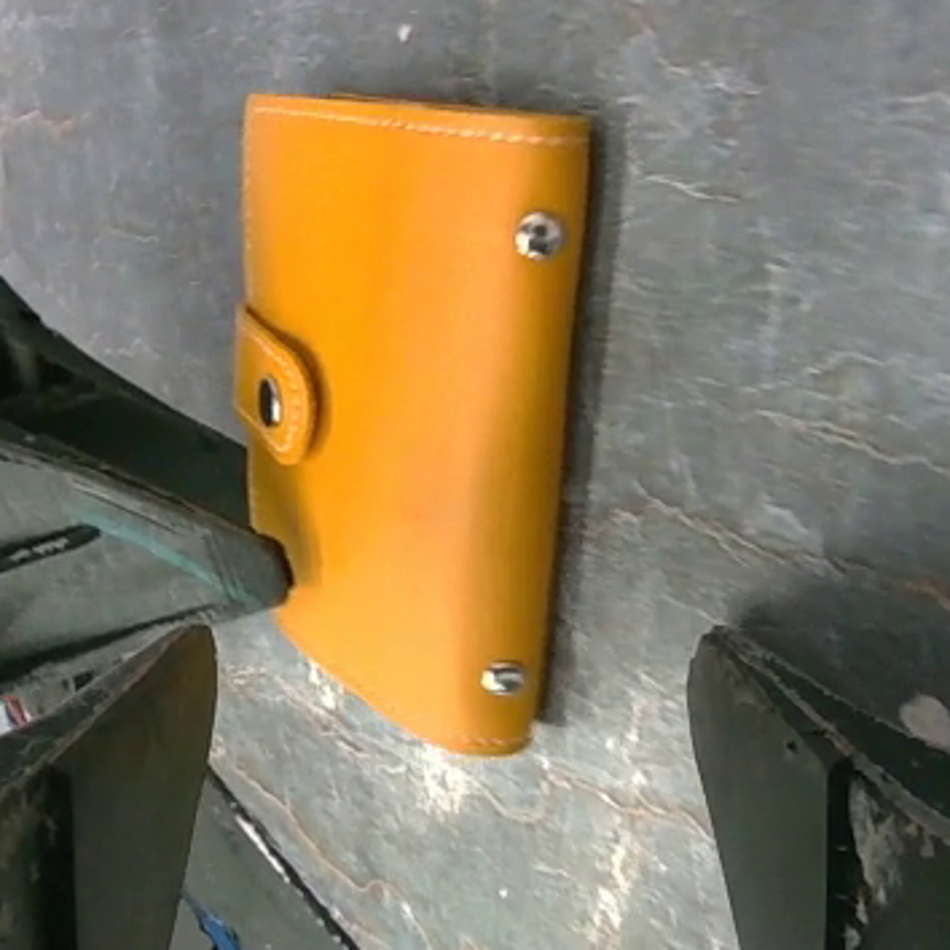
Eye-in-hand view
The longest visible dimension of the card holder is 10.7 cm.
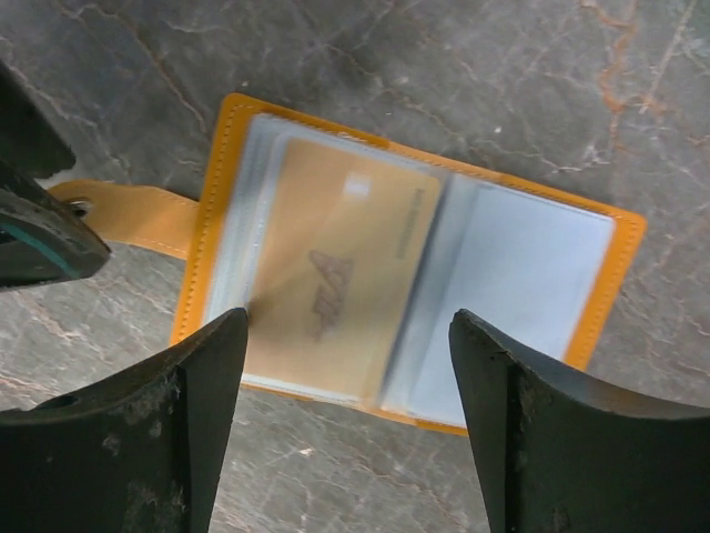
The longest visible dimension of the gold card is 9.0 cm.
